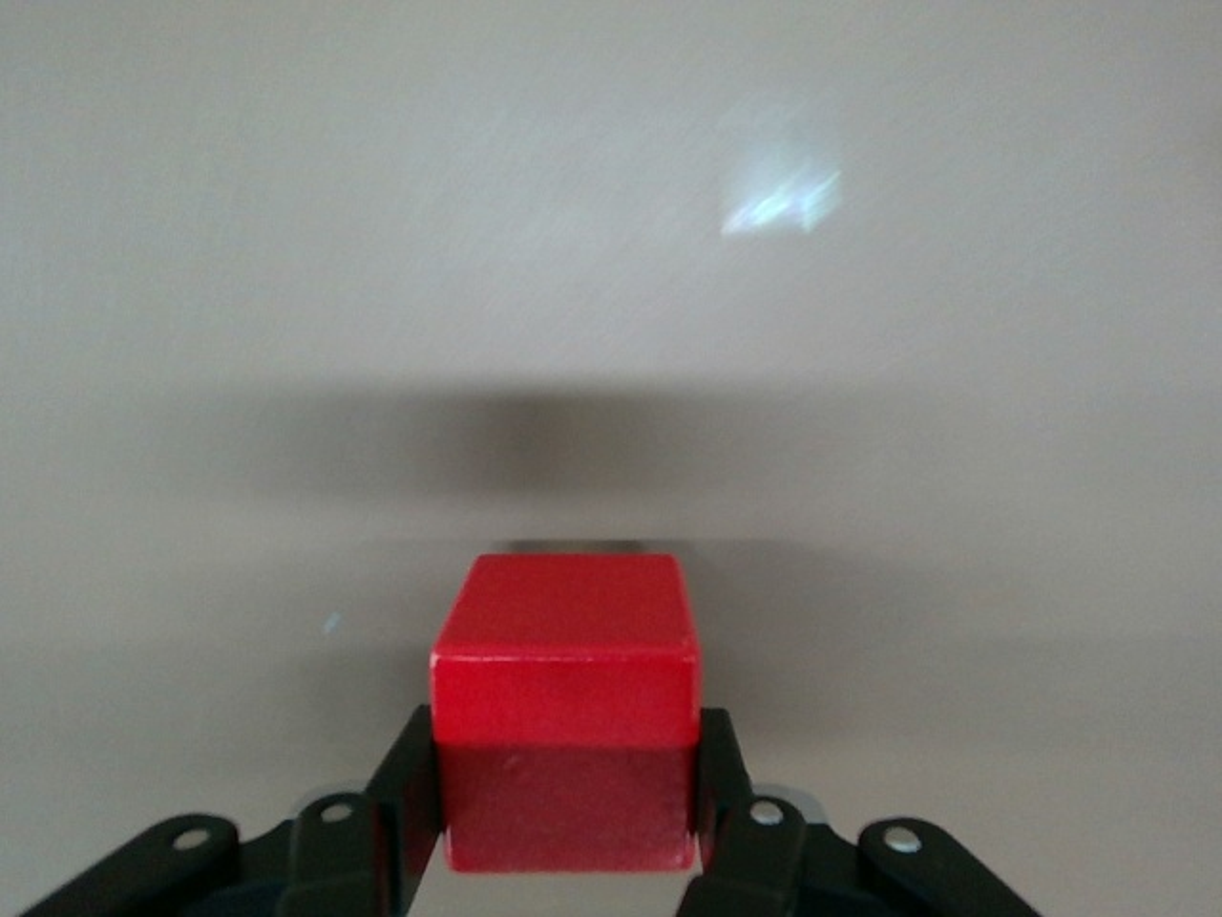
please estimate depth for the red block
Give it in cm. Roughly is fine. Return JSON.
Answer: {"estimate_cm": 13}
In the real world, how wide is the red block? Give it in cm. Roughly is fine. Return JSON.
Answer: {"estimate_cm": 5}
